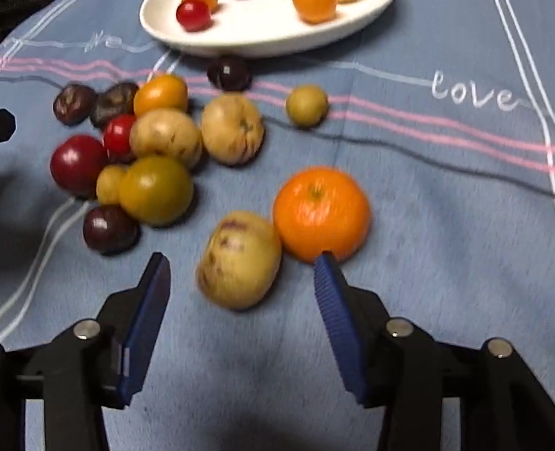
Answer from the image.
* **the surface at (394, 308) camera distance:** 16.0 cm
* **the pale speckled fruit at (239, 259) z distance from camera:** 14.2 cm
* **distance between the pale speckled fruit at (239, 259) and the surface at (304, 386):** 6.5 cm
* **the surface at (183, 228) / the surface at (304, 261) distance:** 7.5 cm
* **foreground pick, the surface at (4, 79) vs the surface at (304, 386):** the surface at (304, 386)
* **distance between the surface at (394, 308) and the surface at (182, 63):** 25.9 cm
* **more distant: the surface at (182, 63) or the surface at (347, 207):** the surface at (182, 63)
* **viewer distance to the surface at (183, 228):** 19.8 cm
